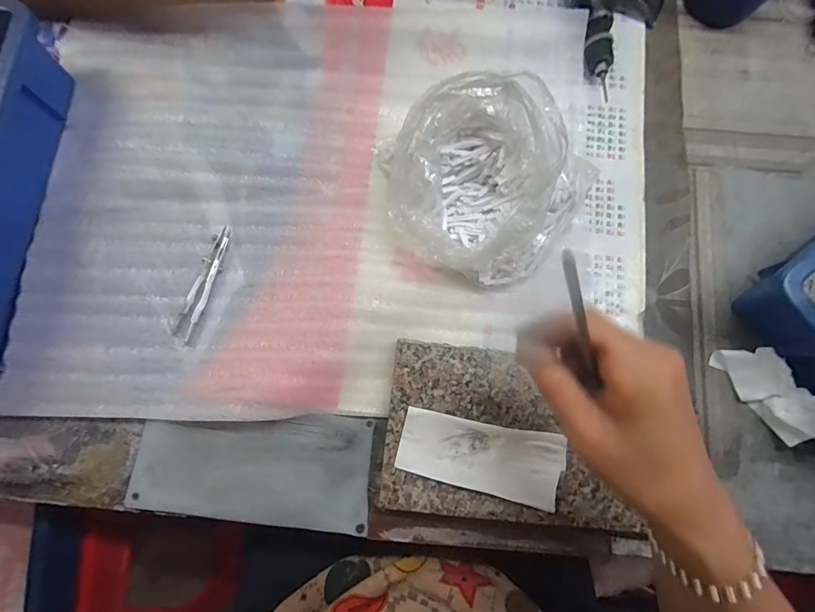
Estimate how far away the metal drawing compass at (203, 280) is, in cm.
36.2
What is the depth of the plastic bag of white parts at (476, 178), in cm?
34.5
